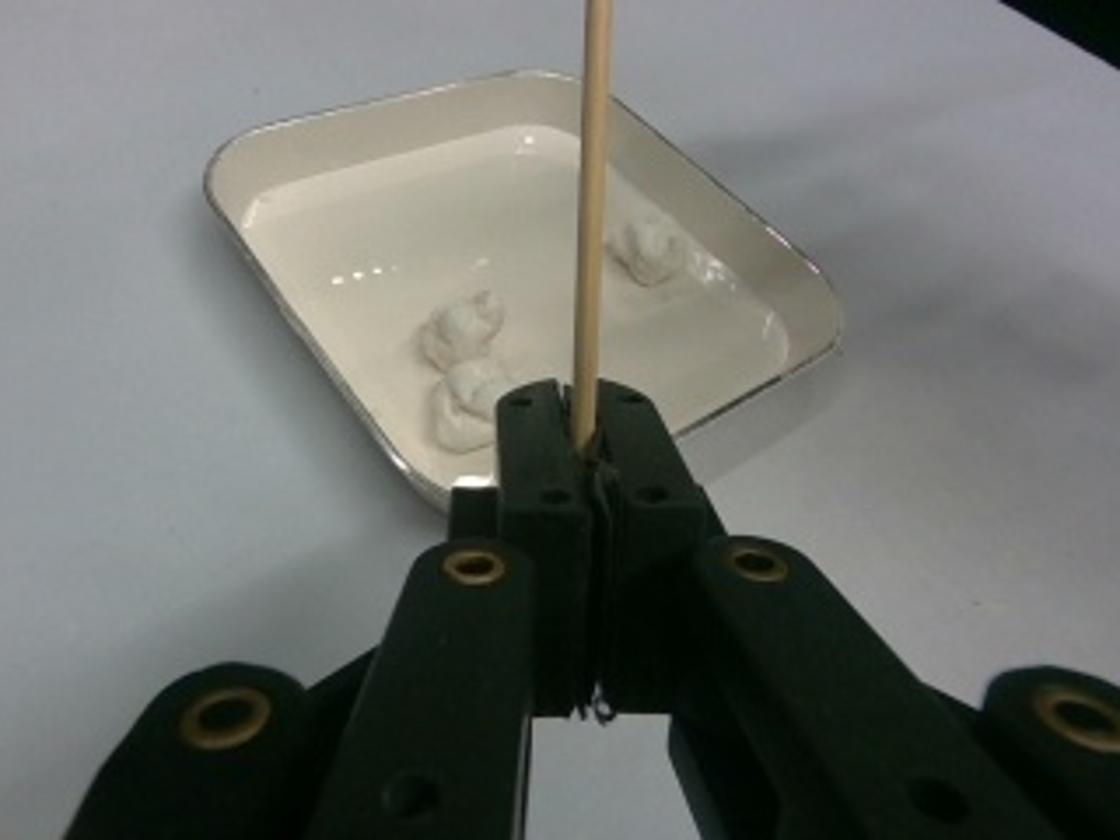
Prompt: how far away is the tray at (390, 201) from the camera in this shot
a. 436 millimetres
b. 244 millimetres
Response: b

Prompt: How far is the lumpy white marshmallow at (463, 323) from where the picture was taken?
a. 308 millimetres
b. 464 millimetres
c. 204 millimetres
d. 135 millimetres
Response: c

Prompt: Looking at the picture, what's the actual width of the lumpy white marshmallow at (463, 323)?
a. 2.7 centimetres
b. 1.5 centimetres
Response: b

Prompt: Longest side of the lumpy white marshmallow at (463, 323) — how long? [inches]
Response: 1.0 inches

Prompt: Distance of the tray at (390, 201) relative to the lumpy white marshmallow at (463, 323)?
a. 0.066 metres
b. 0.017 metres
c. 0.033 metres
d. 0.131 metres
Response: a

